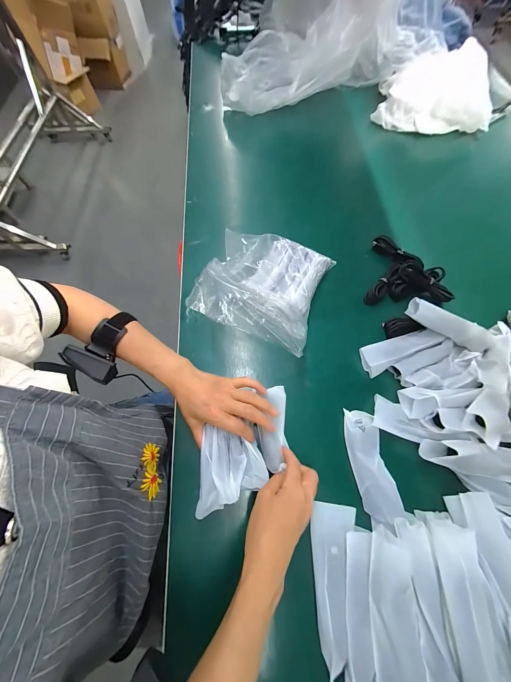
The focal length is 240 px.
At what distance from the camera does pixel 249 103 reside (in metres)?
0.646

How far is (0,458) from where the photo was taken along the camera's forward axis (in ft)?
0.572

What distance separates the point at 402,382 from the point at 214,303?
341 mm

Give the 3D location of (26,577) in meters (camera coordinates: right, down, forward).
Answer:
(-0.149, 0.154, 0.154)

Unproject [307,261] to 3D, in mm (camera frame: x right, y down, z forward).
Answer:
(99, -153, 451)

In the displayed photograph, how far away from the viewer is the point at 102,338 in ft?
1.088

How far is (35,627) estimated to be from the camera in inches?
6.10

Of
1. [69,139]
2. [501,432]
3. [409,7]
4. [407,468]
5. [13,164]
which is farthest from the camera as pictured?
[69,139]

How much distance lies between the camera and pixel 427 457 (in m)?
0.333

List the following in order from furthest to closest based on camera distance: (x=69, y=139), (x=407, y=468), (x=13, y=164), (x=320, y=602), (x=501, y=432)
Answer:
(x=69, y=139), (x=13, y=164), (x=407, y=468), (x=501, y=432), (x=320, y=602)

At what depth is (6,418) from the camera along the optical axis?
0.187 m

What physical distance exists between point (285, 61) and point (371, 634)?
1179 millimetres

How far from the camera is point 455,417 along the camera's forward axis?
0.350 metres

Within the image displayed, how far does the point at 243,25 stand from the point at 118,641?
169.1 cm

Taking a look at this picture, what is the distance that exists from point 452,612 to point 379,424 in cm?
19.5

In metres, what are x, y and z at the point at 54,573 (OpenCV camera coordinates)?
(-0.147, 0.170, 0.173)

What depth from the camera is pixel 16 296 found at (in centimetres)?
25.4

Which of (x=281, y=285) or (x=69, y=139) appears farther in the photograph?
(x=69, y=139)

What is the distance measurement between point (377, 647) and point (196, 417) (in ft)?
1.061

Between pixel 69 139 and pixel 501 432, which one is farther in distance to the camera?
pixel 69 139

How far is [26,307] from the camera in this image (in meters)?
0.260

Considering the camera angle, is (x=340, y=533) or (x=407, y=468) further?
(x=407, y=468)

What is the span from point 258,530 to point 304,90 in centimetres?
102.2
